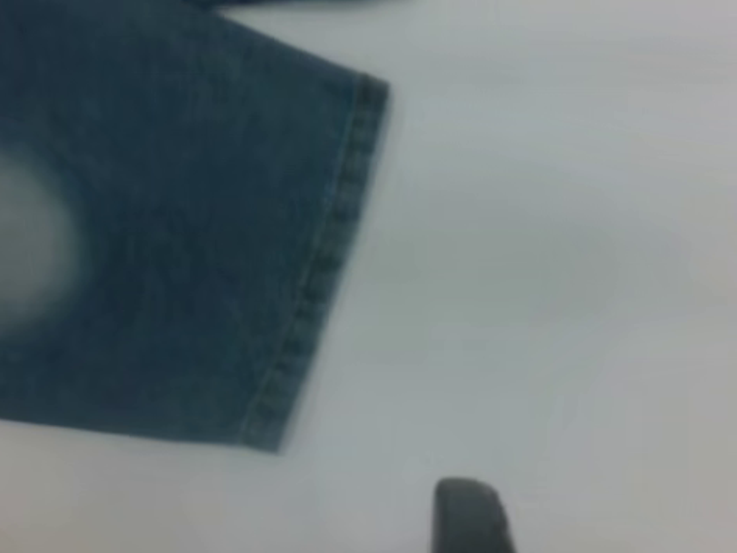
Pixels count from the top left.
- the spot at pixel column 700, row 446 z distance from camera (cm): 37.9
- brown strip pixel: not found
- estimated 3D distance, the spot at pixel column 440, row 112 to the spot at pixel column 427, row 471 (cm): 16.4
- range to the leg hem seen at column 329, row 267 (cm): 41.8
